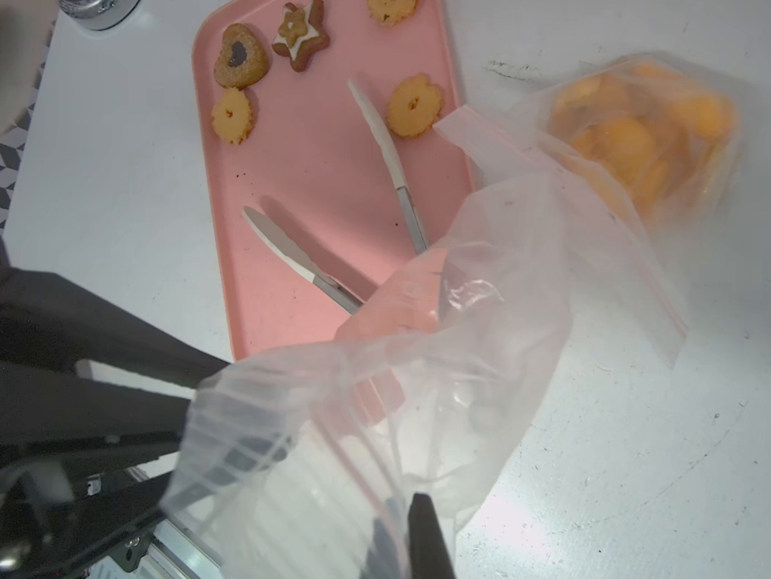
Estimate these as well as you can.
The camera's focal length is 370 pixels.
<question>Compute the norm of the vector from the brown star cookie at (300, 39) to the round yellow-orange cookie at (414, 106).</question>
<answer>0.113 m.</answer>
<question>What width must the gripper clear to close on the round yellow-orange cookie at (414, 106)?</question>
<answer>0.038 m.</answer>
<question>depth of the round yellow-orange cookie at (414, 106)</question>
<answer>0.267 m.</answer>
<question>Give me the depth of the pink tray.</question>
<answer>0.297 m.</answer>
